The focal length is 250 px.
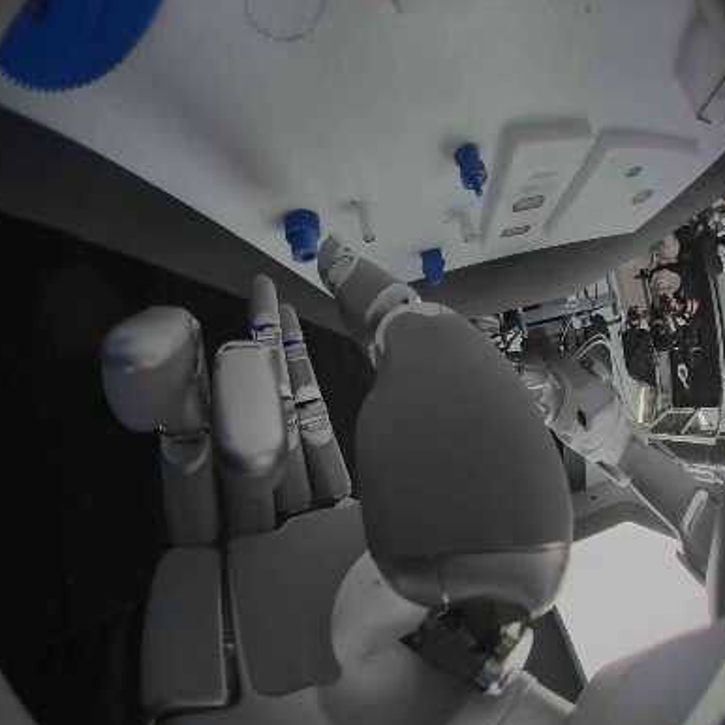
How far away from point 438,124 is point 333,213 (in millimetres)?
75

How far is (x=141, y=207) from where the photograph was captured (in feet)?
0.322

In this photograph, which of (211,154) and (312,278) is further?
(312,278)

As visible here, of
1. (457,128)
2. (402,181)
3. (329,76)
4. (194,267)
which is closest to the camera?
(329,76)

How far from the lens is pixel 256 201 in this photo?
0.119 m

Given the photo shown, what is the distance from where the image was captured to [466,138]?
0.331 feet

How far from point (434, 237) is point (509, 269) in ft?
0.580

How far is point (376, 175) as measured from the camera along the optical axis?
0.121 m

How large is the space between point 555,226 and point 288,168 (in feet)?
0.713

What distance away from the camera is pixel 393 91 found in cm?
7.6

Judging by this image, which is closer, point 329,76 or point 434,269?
point 329,76

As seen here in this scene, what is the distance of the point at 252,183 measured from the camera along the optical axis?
0.106 meters

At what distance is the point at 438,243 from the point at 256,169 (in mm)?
156

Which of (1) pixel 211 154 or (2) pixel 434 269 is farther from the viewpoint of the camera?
(2) pixel 434 269

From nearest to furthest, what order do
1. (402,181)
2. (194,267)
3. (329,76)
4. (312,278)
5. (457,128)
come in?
(329,76) < (457,128) < (402,181) < (194,267) < (312,278)

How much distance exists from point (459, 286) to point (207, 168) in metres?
0.327

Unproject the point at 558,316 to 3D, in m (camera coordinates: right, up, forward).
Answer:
(1.060, 0.195, 1.120)

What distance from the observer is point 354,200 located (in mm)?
137

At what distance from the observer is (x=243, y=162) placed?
0.093m

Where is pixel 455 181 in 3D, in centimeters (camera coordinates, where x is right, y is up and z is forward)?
(5.7, 8.8, 13.3)

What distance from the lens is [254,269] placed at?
20.6cm

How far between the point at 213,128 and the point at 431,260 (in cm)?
18.2

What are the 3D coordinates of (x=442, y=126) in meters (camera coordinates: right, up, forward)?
(0.038, 0.087, 0.095)
